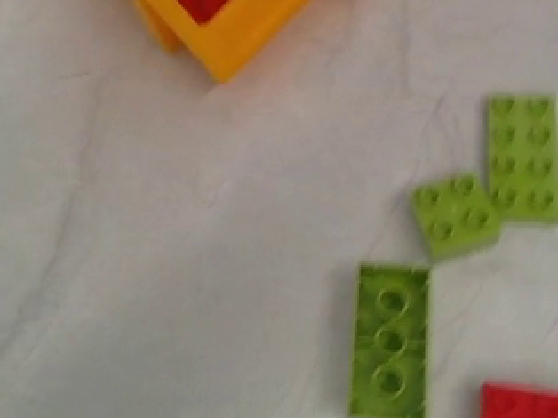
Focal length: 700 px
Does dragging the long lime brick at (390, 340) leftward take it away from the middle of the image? no
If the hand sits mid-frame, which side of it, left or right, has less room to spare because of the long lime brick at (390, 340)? right
